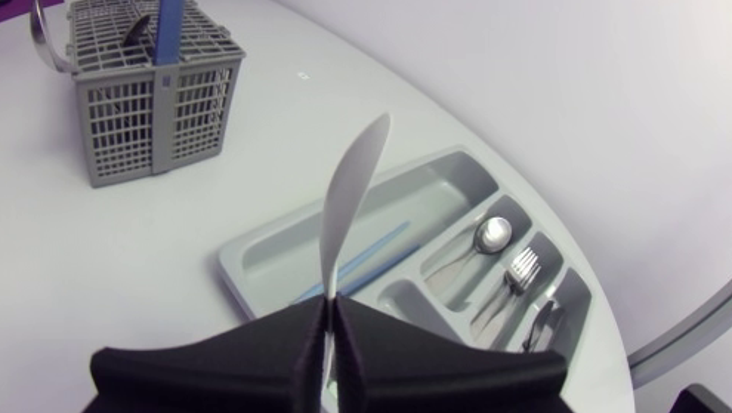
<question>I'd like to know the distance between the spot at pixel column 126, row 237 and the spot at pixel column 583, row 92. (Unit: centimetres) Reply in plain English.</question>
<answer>A string stretched from the spot at pixel column 126, row 237 to the spot at pixel column 583, row 92 would measure 72 cm.</answer>
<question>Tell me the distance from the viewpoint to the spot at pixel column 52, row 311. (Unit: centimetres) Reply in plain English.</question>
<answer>Measured from the camera, the spot at pixel column 52, row 311 is 15 cm away.</answer>
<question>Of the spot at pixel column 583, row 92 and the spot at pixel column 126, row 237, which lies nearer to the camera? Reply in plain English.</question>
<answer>Of the two, the spot at pixel column 583, row 92 and the spot at pixel column 126, row 237, the one nearest the camera is the spot at pixel column 126, row 237.</answer>
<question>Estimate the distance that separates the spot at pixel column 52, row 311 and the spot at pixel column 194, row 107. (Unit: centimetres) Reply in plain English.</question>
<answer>In the real scene, the spot at pixel column 52, row 311 and the spot at pixel column 194, row 107 are separated by 21 cm, point to point.</answer>
